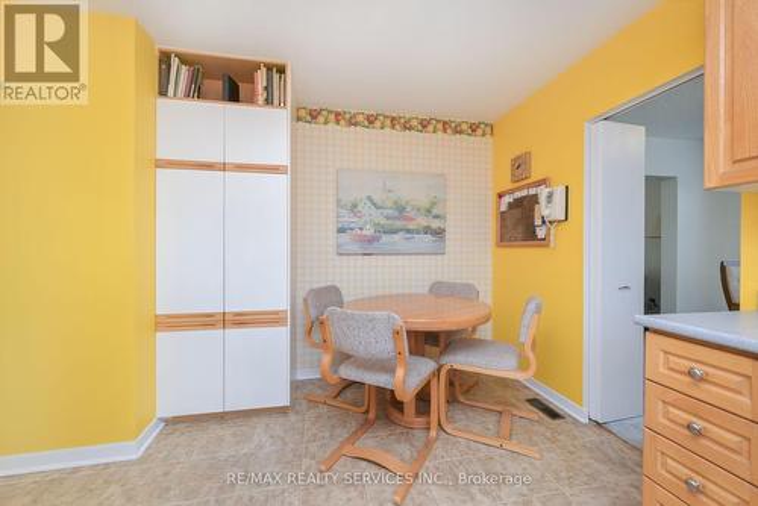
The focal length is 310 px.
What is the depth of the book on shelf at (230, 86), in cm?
227.1
